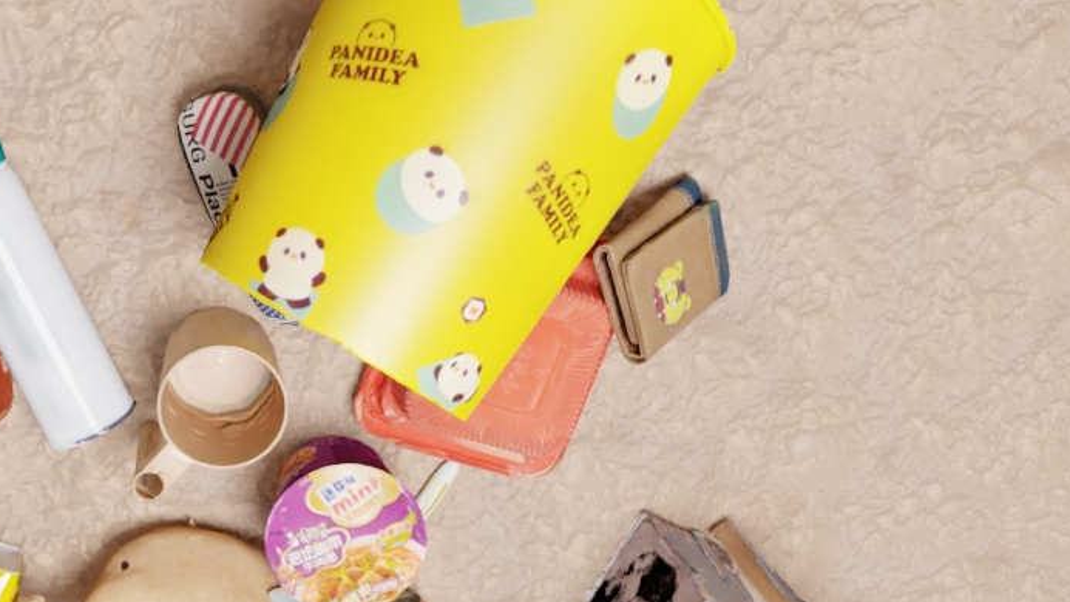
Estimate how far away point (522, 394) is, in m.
0.934
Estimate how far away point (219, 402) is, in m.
0.913
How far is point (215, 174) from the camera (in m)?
0.882
